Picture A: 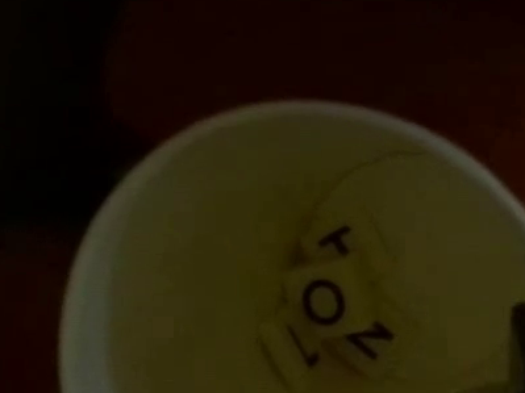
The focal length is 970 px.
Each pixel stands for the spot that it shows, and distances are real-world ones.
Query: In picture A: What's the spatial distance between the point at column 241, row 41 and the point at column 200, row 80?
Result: about 1.6 cm
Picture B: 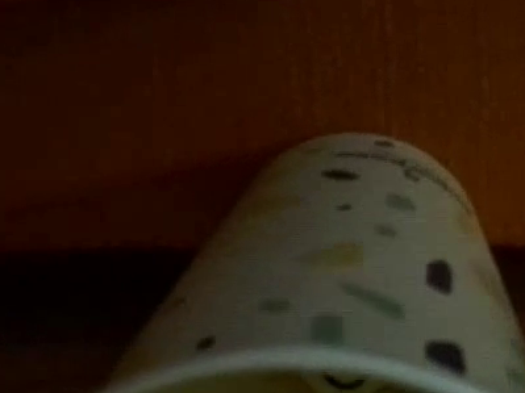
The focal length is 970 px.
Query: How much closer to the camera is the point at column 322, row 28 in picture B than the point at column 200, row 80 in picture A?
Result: 5.7 cm
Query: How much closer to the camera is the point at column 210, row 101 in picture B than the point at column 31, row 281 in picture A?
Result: 5.9 cm
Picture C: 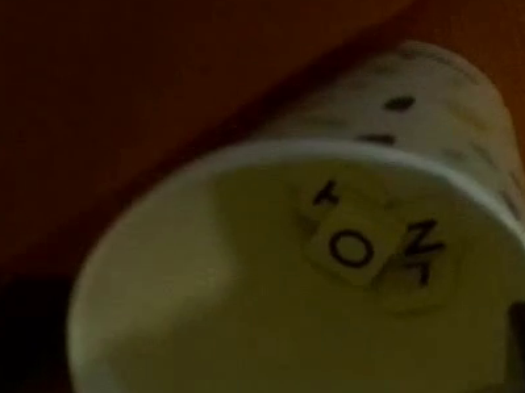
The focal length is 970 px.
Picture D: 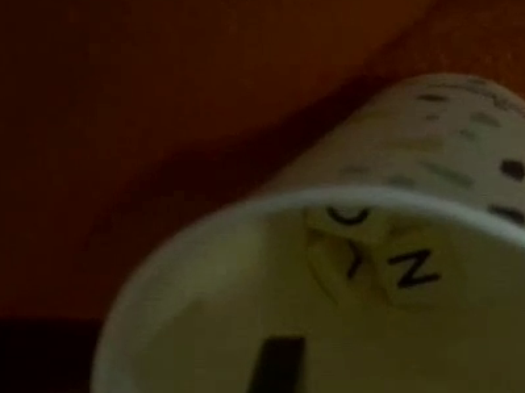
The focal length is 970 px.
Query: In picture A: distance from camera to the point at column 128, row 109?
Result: about 28.7 cm
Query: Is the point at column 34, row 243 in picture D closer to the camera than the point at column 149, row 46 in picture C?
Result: no
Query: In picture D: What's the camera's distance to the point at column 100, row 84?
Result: about 14.5 cm
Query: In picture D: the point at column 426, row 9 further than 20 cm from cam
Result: yes
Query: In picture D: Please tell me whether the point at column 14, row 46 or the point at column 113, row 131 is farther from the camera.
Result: the point at column 113, row 131
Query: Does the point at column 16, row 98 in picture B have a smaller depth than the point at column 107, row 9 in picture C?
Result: no
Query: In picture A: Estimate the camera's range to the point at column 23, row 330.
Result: about 28.8 cm
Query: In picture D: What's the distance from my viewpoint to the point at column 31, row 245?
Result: about 15.2 cm
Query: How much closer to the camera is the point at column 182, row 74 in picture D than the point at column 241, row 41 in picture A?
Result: 10.7 cm
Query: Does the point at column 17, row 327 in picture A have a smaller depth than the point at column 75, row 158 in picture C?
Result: no
